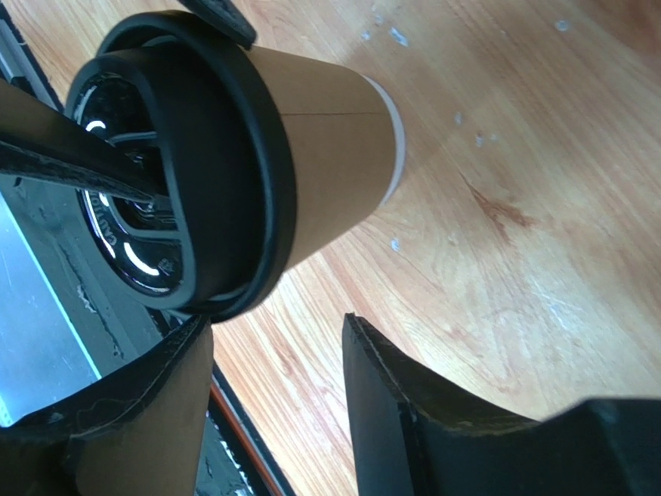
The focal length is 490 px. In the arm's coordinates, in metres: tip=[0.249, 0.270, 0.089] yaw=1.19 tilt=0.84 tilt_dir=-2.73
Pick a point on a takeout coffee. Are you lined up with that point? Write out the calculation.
Takeout coffee: pixel (333, 147)
Spot straight below the gripper: (394, 262)
Gap right in the picture: about 0.010 m, after correcting for the viewing angle (in raw pixels, the point is left of the landing spot)
Gap up in the picture: about 0.053 m
Picture right, in the arm's axes = (cos(yaw), sin(yaw)) = (cos(1.19), sin(1.19)) = (0.372, 0.928)
Picture up, in the arm's axes = (-sin(yaw), cos(yaw)) = (-0.928, 0.372)
Move = gap right * picture right + gap up * picture up = 0.010 * (0.372, 0.928) + 0.053 * (-0.928, 0.372) = (-0.045, 0.029) m
New position = tip + move = (0.249, 0.270) + (-0.045, 0.029) = (0.204, 0.299) m
Distance to move = sqrt((-0.045)^2 + 0.029^2) = 0.054 m
Lined up (within 0.02 m)? 0.054 >= 0.02, so no
